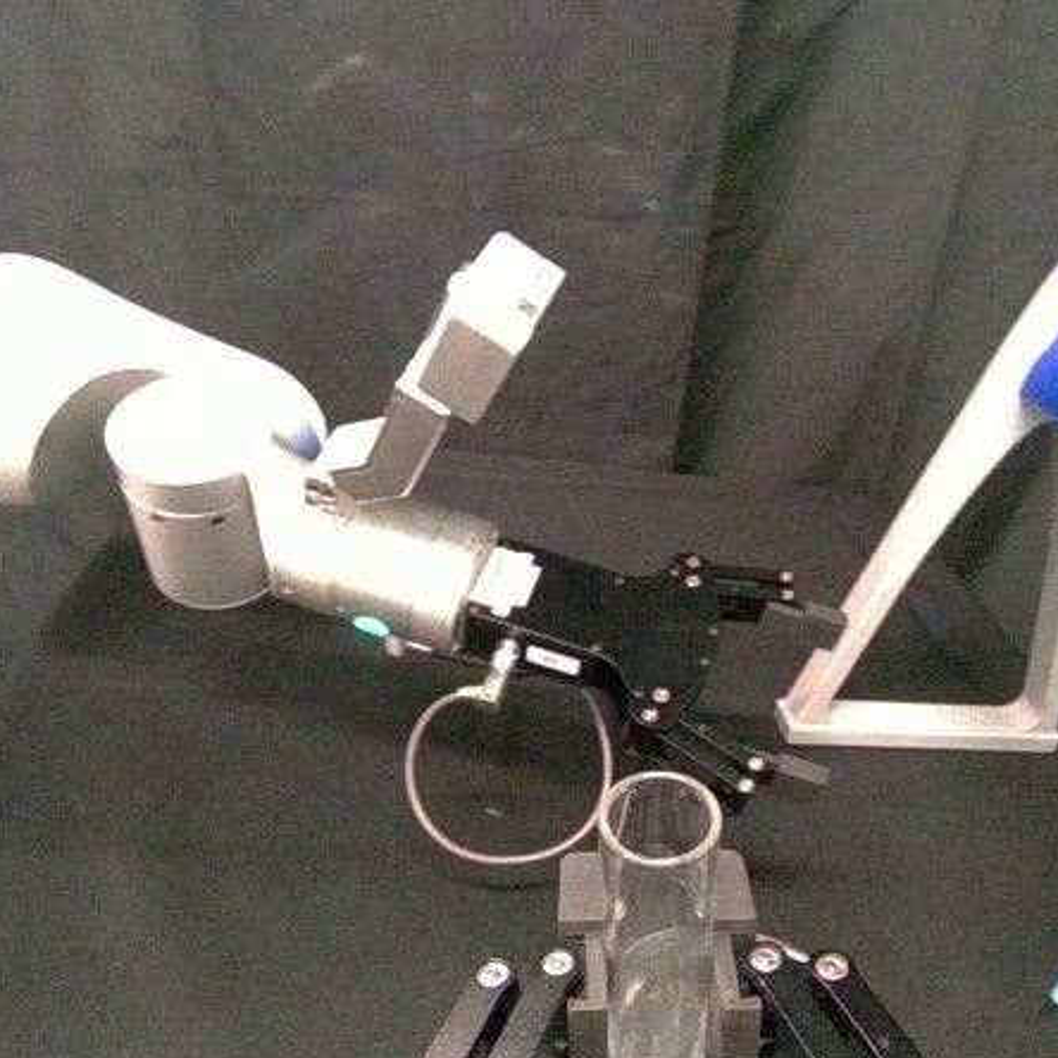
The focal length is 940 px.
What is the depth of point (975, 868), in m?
0.46
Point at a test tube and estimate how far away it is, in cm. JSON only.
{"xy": [661, 820], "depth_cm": 16.8}
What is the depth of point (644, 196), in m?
0.72
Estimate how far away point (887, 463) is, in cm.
85.2
